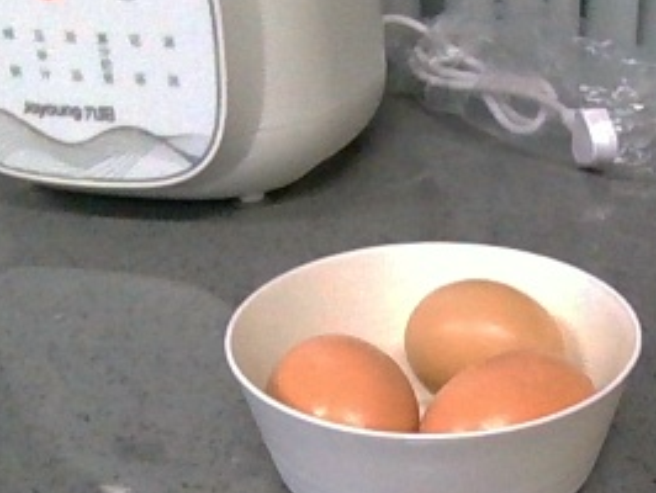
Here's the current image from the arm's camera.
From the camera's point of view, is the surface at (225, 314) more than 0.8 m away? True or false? false
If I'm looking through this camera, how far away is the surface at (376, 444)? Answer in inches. That's 9.4 in.
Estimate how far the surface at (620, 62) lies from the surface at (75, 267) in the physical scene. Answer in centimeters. About 31.5 cm, straight-line.
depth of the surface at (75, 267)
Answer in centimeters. I'd say 47.2 cm.
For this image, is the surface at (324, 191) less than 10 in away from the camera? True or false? false
